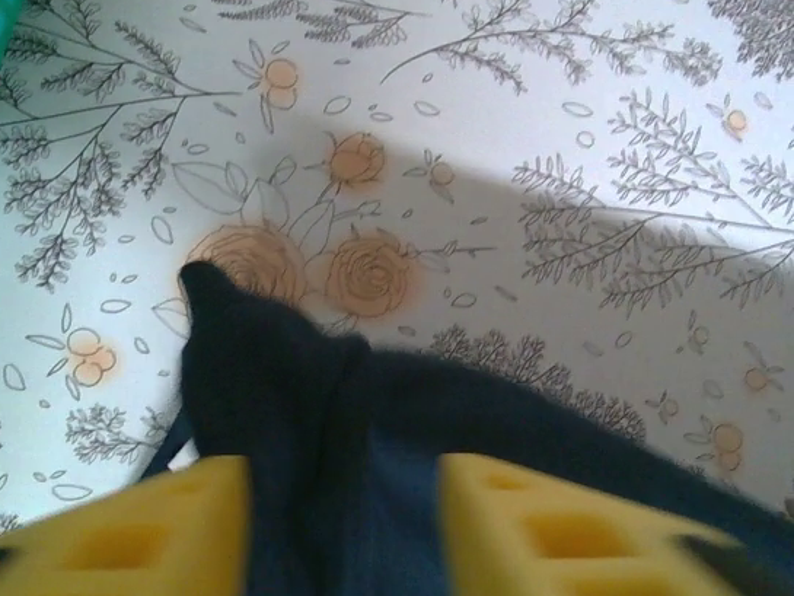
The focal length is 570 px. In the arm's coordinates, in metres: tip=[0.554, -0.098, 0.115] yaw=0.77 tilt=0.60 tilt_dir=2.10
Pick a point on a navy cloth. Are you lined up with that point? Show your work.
Navy cloth: at (343, 424)
Where the gripper would land, going straight down: (299, 420)
Offset right in the picture: about 0.013 m
Offset up in the picture: about -0.001 m
Picture right, in the arm's axes = (cos(yaw), sin(yaw)) = (cos(0.77), sin(0.77)) = (0.718, 0.696)
Picture up, in the arm's axes = (-sin(yaw), cos(yaw)) = (-0.696, 0.718)
Move = offset right * picture right + offset up * picture up = 0.013 * (0.718, 0.696) + (-0.001) * (-0.696, 0.718) = (0.010, 0.008) m
New position = tip + move = (0.554, -0.098) + (0.010, 0.008) = (0.564, -0.090) m
Distance to move = sqrt(0.010^2 + 0.008^2) = 0.013 m
Lined up (within 0.02 m)? 0.013 < 0.02, so yes
